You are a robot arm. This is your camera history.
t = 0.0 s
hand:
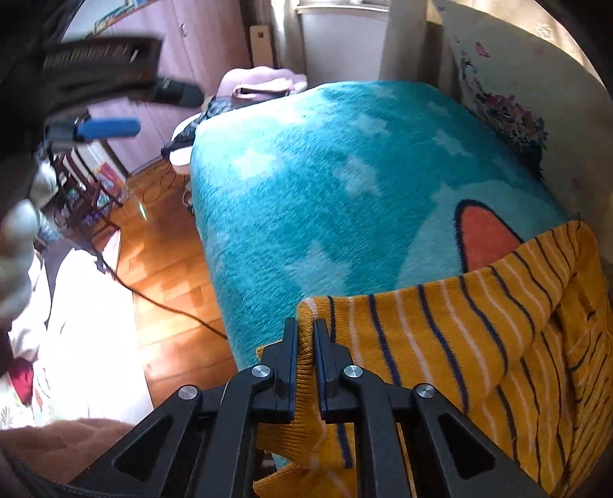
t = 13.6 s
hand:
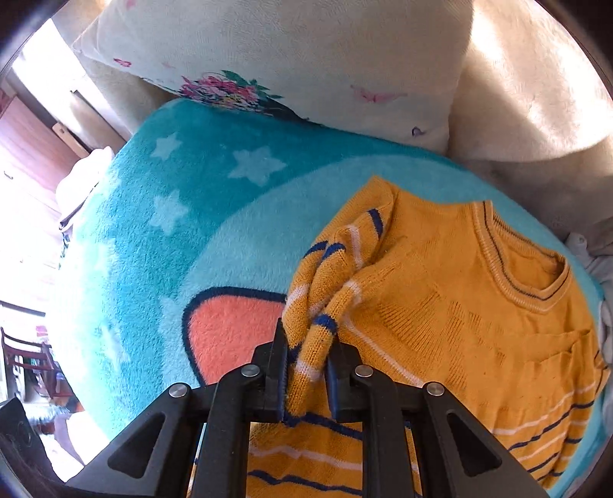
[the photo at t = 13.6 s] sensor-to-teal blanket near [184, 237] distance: 21.6 centimeters
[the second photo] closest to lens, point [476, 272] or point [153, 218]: point [476, 272]
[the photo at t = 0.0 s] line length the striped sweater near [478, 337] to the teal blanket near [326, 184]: 19.6 centimeters
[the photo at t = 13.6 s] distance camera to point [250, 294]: 19.2 centimeters
